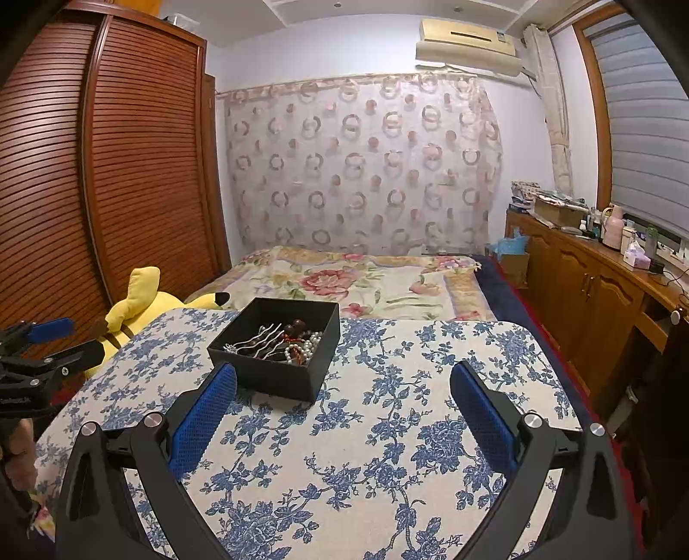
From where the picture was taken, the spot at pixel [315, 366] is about 27cm away.
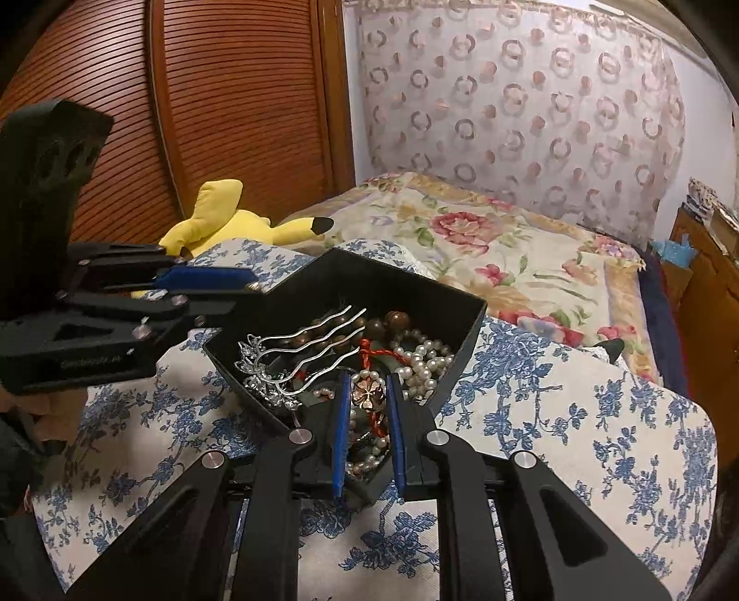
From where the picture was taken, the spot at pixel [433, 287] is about 18cm away.
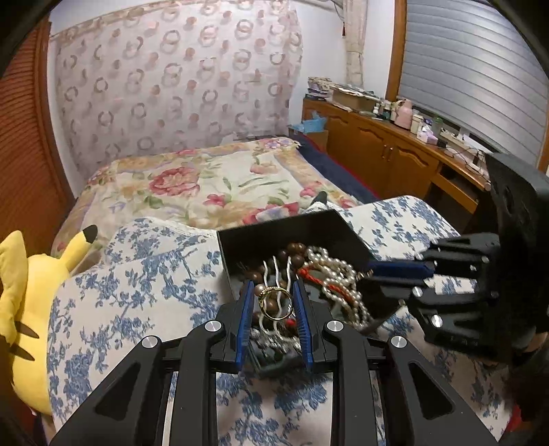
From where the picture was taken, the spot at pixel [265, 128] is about 193cm away.
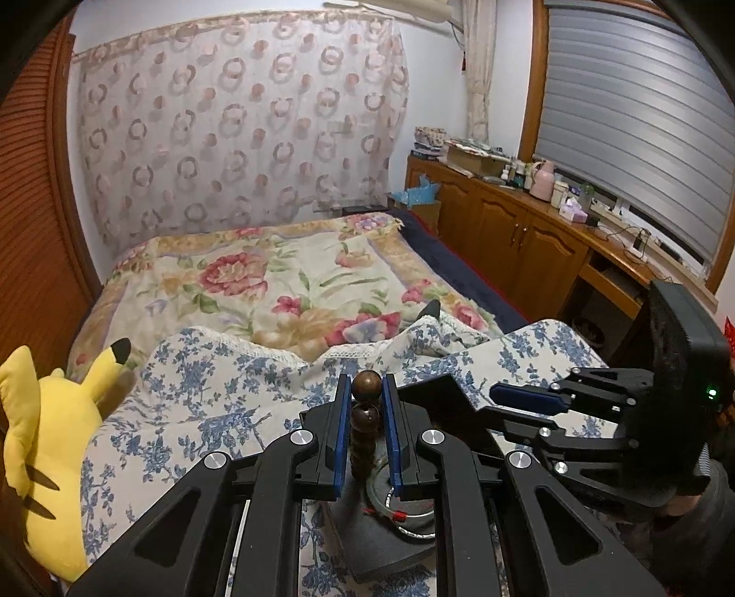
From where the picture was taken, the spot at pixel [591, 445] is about 11cm away.
